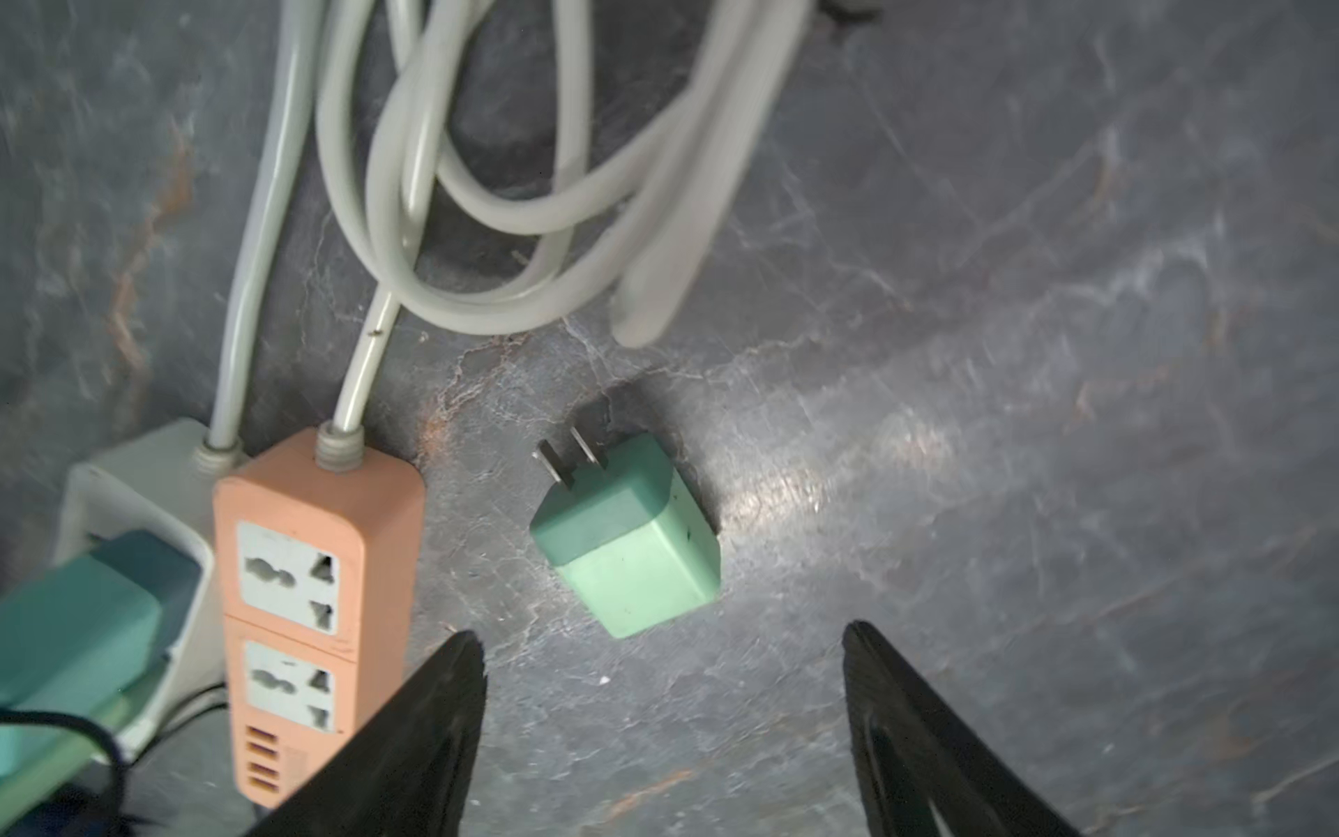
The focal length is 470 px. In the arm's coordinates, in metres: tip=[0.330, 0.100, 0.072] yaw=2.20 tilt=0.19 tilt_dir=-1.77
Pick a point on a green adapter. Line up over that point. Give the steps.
Green adapter: pixel (621, 530)
Spot straight below the gripper: (679, 555)
Error right in the picture ≈ -0.017 m
Error up in the picture ≈ 0.006 m
Picture right, in the arm's axes = (cos(yaw), sin(yaw)) = (cos(2.20), sin(2.20)) = (-0.589, 0.808)
Picture up, in the arm's axes = (-sin(yaw), cos(yaw)) = (-0.808, -0.589)
Move = error right · picture right + error up · picture up = -0.017 · (-0.589, 0.808) + 0.006 · (-0.808, -0.589) = (0.005, -0.017) m
Goal = tip + move = (0.330, 0.100) + (0.005, -0.017) = (0.335, 0.083) m
Length of the move = √(0.005² + (-0.017)²) = 0.018 m
Lined up to begin with (within 0.02 m)? 0.018 < 0.02, so yes
